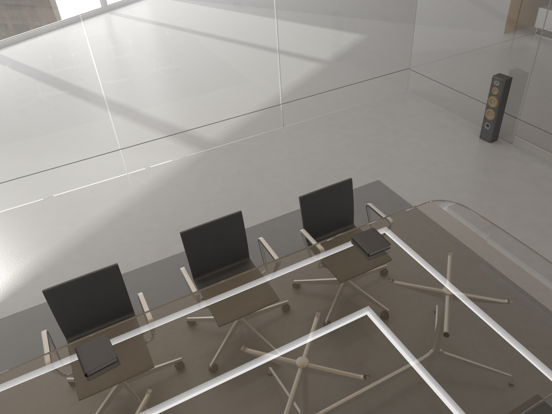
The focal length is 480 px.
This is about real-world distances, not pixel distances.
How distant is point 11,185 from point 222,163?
206 centimetres

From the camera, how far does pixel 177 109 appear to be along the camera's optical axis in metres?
4.98

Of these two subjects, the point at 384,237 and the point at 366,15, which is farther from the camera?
the point at 366,15

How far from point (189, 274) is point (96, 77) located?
82.4 inches

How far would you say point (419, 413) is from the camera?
2.02 m

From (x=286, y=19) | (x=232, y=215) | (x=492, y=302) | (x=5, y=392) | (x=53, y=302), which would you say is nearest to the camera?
(x=5, y=392)

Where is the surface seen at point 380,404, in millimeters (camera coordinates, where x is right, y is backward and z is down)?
(454, -2069, 853)

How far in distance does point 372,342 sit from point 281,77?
12.2 feet

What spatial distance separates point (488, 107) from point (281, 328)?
3.73 m

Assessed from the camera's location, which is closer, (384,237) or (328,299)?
(328,299)

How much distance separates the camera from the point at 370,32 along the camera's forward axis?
5.59m

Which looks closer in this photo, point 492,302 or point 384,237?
point 492,302

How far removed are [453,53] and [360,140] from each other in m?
1.45

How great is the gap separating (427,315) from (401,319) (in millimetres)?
140

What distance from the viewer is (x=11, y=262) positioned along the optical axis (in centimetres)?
408

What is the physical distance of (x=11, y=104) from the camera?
4241 mm

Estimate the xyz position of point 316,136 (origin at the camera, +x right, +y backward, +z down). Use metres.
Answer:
(0.46, -5.48, -0.81)

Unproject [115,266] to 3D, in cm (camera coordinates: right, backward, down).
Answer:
(-93, -277, 35)

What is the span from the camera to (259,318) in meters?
2.49

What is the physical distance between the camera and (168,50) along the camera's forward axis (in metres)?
4.63

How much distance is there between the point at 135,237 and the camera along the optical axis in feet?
13.9

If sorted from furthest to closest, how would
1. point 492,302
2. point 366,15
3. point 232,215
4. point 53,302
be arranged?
1. point 366,15
2. point 232,215
3. point 53,302
4. point 492,302

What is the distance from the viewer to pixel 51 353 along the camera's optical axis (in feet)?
7.86
